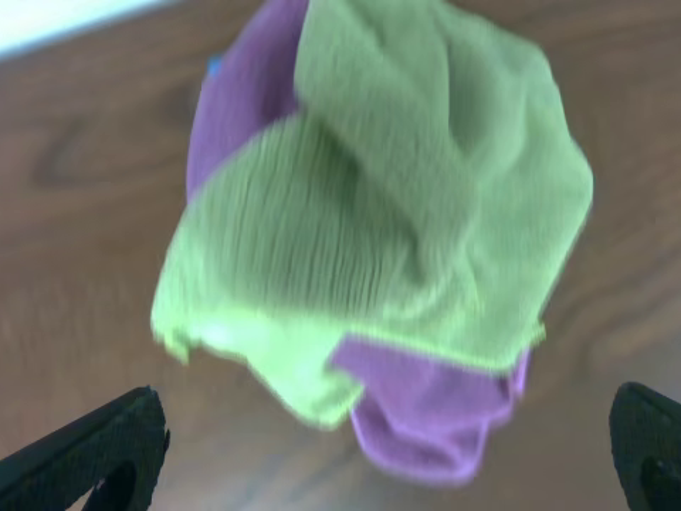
Depth-wise, along the approach, the cloth seen at (380, 226) lies in front of the fingers by 9 cm.
